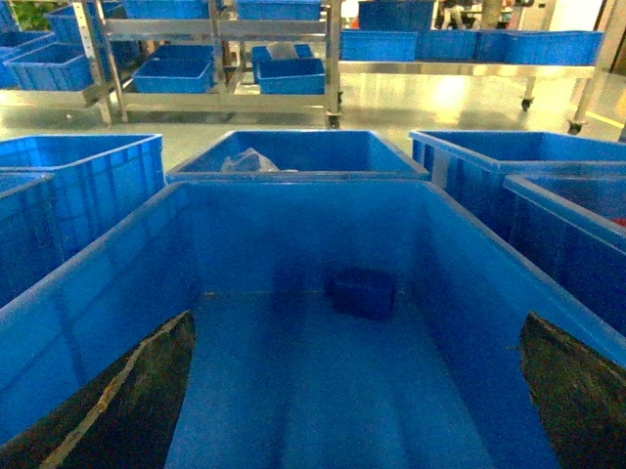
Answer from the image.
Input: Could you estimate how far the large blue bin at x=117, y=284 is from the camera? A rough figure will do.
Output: The large blue bin at x=117, y=284 has a depth from the camera of 12 inches.
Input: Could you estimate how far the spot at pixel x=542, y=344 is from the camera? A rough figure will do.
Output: The spot at pixel x=542, y=344 has a depth from the camera of 4 inches.
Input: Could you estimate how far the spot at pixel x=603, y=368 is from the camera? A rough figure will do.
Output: The spot at pixel x=603, y=368 has a depth from the camera of 3 inches.
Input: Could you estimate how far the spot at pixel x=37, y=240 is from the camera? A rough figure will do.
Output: The spot at pixel x=37, y=240 has a depth from the camera of 19 inches.
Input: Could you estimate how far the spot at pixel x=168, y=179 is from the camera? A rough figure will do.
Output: The spot at pixel x=168, y=179 has a depth from the camera of 20 inches.
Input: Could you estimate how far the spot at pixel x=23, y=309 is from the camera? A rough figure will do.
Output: The spot at pixel x=23, y=309 has a depth from the camera of 8 inches.
